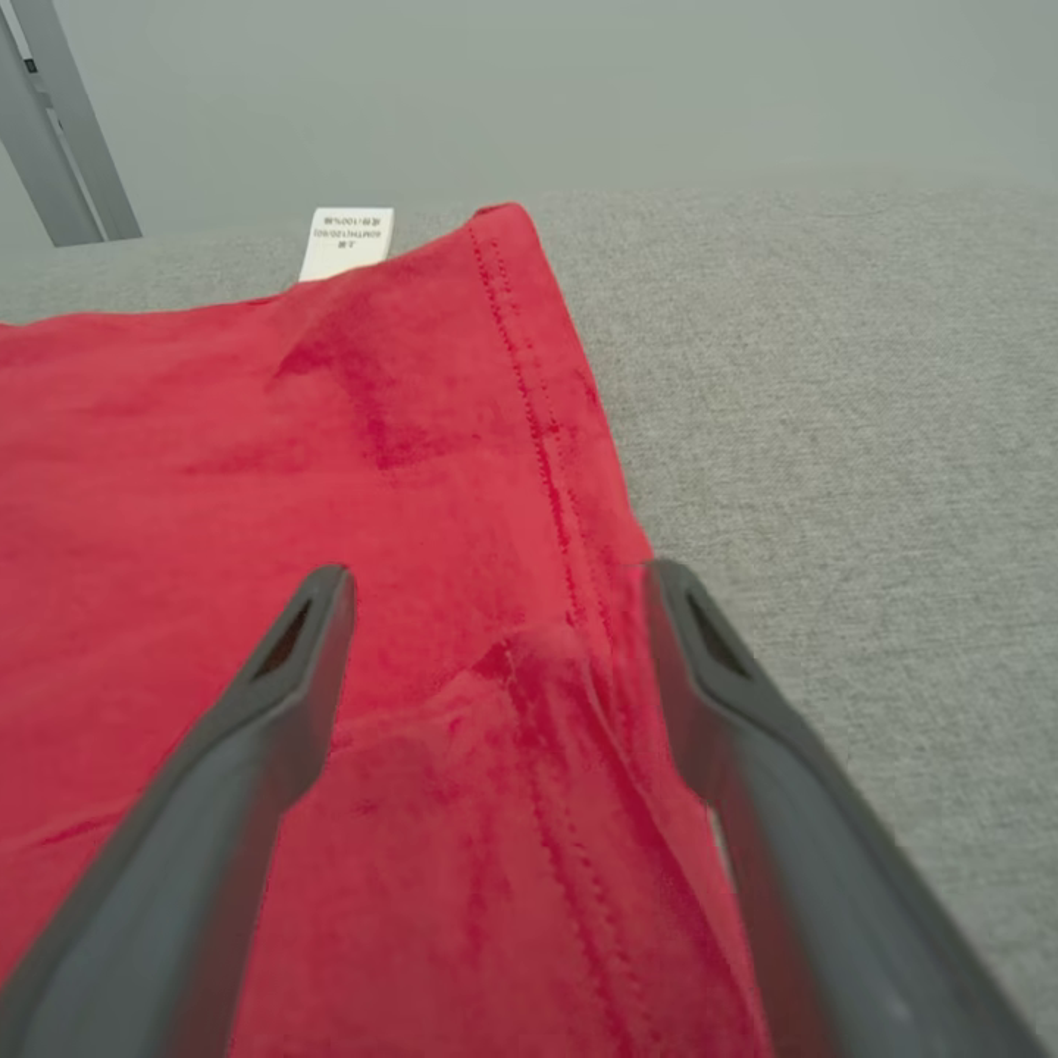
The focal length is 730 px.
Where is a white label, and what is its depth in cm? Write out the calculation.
Position in the image: (350, 232)
Edge pixels: (308, 243), (388, 245)
Size in the image = √((388 − 308)² + (245 − 243)²) = 80 px
Physical size ≈ 2.6 cm
Distance = focal length × physical size / size in the image = 730 × 2.6 / 80 = 23.7 cm
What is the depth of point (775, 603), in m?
0.145
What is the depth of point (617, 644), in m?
0.134
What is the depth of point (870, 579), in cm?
14.8
